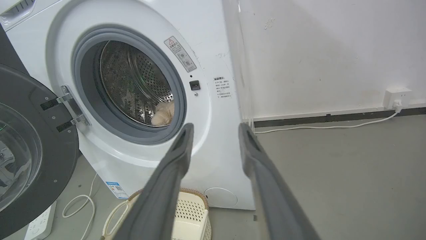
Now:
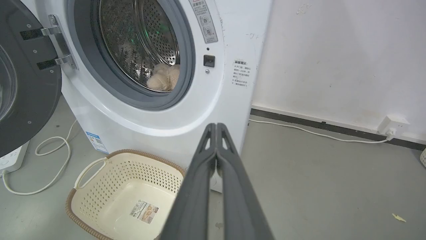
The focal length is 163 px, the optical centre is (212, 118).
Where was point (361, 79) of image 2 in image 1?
[345, 64]
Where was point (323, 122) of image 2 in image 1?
[328, 114]
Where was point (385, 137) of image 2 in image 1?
[394, 111]
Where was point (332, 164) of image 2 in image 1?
[350, 152]
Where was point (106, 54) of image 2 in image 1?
[112, 106]
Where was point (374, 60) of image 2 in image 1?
[350, 44]
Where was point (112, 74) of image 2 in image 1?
[120, 121]
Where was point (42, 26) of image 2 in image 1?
[56, 96]
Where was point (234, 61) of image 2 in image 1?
[213, 79]
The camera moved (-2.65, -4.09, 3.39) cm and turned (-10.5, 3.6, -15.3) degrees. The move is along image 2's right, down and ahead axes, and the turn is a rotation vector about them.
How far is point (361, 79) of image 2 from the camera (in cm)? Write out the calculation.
Match in image 1: (345, 64)
Lens distortion: too large to triangulate
Depth by eye: about 69.6 cm
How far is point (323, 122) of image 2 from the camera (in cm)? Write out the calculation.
Match in image 1: (328, 114)
Lens distortion: small
Without the rotation = (328, 114) rotated by (10.5, -3.6, 15.3) degrees = (315, 113)
Disparity in y = 113 - 122 = -9 px, too small to triangulate
Depth by eye: about 85.1 cm
